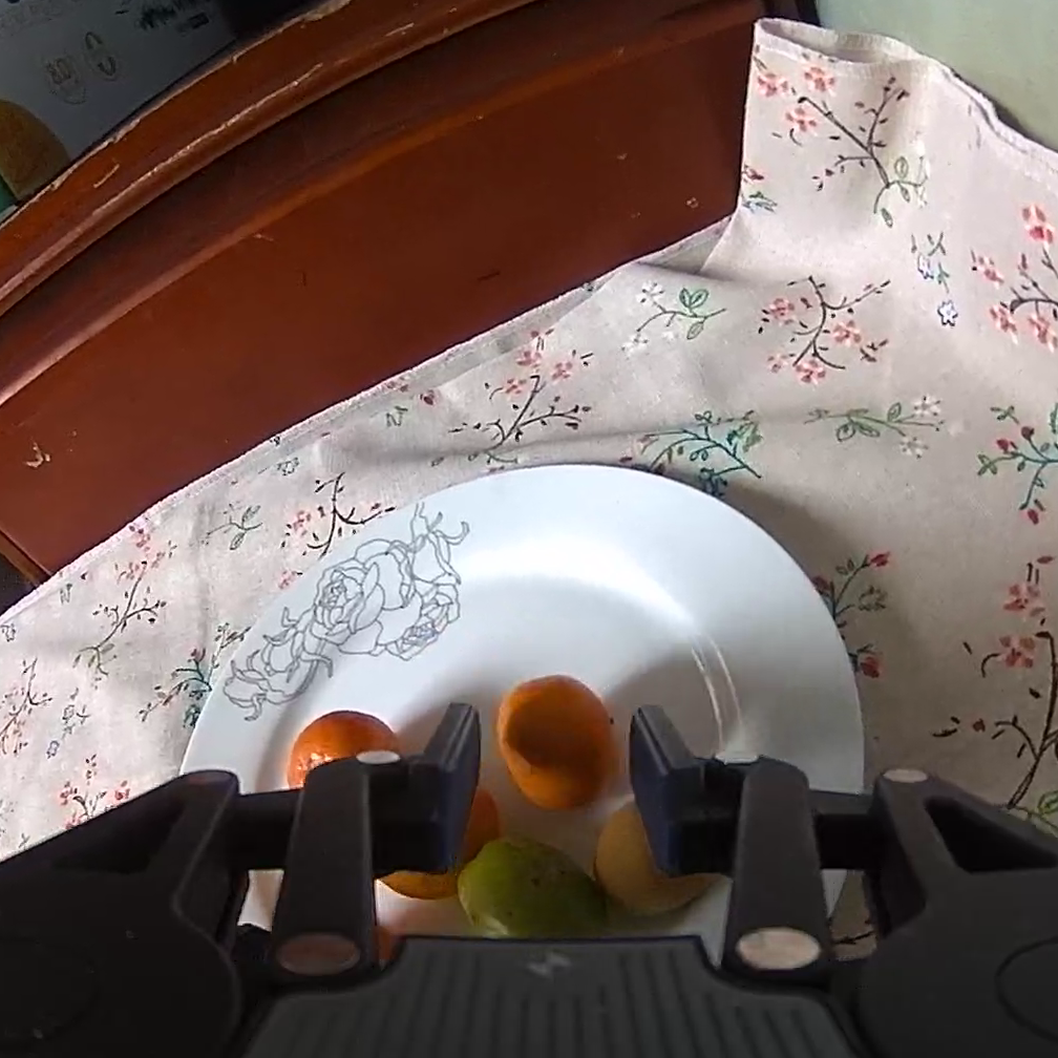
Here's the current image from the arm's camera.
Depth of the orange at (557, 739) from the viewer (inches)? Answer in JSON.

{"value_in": 7.1}

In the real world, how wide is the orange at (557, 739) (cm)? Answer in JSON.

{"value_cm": 2.8}

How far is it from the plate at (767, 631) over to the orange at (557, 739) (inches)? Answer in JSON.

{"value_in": 2.4}

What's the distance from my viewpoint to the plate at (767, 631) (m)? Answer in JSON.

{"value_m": 0.194}

